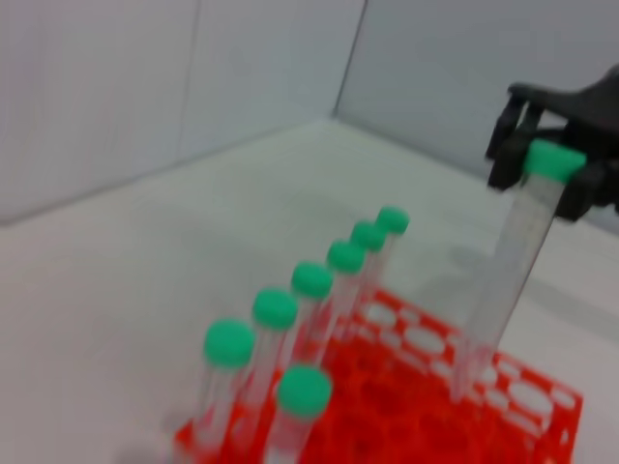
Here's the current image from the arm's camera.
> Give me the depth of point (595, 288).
From where the picture was taken, point (595, 288) is about 0.650 m away.
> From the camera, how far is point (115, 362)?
Along the camera's viewing axis, point (115, 362) is 0.364 m out.
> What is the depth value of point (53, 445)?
Point (53, 445) lies at roughly 0.303 m from the camera.
